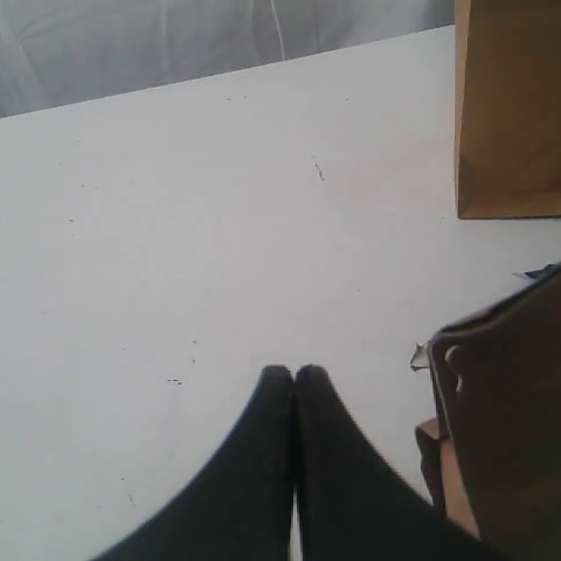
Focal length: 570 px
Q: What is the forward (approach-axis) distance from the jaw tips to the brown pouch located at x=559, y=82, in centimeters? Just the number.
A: 24.3
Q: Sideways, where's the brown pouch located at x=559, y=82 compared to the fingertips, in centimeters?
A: right by 15.4
